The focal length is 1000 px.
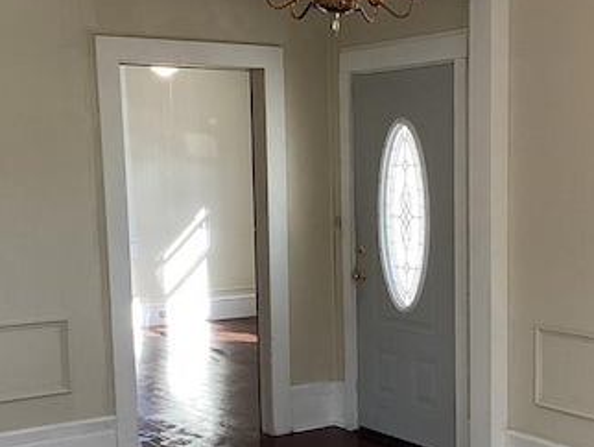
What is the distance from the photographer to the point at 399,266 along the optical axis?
5524mm

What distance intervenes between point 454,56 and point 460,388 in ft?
5.51

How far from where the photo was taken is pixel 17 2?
4997mm

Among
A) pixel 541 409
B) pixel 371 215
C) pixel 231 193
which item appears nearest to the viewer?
pixel 541 409

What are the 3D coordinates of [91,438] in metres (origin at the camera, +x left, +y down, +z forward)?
(1.06, 1.11, 5.22)

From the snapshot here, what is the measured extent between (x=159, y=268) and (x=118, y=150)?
4610 mm

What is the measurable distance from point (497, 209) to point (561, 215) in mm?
361

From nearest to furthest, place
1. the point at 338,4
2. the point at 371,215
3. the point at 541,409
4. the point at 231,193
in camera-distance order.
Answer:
the point at 338,4
the point at 541,409
the point at 371,215
the point at 231,193

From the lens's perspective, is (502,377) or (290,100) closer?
(502,377)

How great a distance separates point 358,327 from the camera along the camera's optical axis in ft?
19.2

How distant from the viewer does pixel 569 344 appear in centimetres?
438

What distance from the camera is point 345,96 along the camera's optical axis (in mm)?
5773

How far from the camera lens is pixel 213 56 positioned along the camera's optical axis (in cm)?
553

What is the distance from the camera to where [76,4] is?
5.14m

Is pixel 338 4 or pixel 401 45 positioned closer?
pixel 338 4

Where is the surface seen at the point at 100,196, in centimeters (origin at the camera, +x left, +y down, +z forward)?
(99, -13, 522)

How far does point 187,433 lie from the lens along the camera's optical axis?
19.4 ft

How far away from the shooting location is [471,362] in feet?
15.9

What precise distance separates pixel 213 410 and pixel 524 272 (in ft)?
8.61

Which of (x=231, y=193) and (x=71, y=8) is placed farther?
(x=231, y=193)

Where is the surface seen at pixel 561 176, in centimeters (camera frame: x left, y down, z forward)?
(-117, -21, 437)

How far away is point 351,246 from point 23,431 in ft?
6.71

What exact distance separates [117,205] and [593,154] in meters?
2.41
